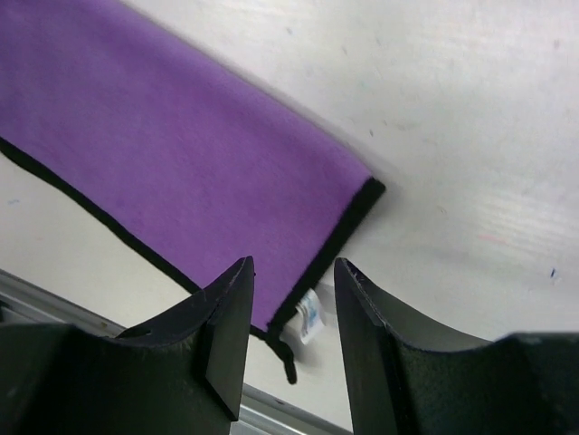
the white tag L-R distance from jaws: right: 1 cm
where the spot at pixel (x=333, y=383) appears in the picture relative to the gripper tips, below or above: below
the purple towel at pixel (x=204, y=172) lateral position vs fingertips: left: 6 cm
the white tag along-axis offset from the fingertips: 2 cm
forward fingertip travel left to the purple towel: 9 cm
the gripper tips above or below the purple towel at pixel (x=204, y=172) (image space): below
